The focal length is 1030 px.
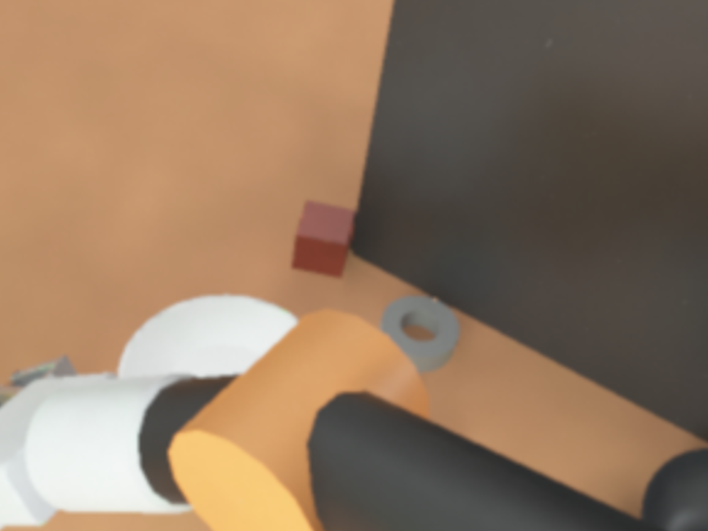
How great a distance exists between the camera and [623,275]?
28.67 inches

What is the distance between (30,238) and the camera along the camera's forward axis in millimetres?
847

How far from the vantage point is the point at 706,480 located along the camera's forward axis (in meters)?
0.73

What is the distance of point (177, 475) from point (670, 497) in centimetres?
42.2

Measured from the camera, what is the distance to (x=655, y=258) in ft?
2.31

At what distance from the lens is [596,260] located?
28.89 inches

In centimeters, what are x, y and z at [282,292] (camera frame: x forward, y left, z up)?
(83.9, 5.5, -2.1)

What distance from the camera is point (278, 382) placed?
0.41 m

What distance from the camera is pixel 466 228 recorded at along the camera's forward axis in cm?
78.5

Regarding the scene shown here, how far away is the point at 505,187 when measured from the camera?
0.74 metres

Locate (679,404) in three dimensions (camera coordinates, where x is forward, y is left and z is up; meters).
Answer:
(0.775, -0.251, -0.108)
